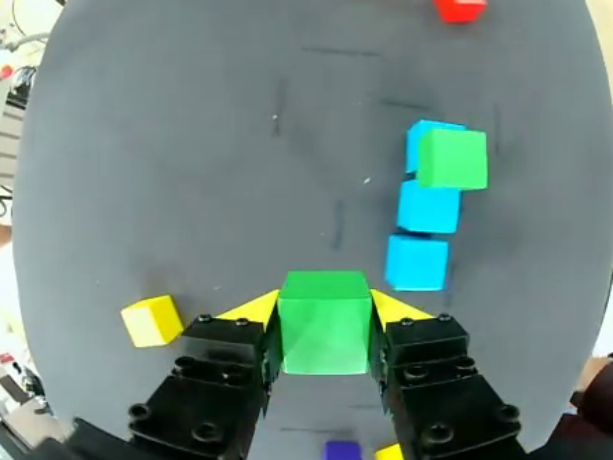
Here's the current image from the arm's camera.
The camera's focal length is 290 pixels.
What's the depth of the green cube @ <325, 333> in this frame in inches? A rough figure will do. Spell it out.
four inches

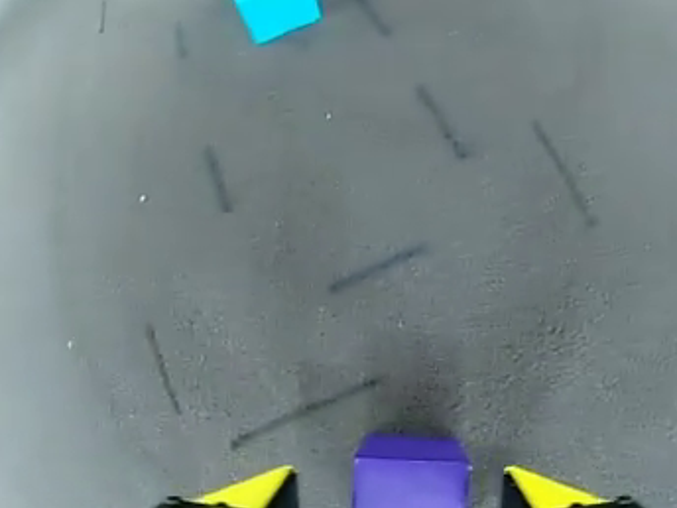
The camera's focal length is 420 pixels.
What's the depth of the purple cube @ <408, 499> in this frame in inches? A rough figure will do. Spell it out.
four inches

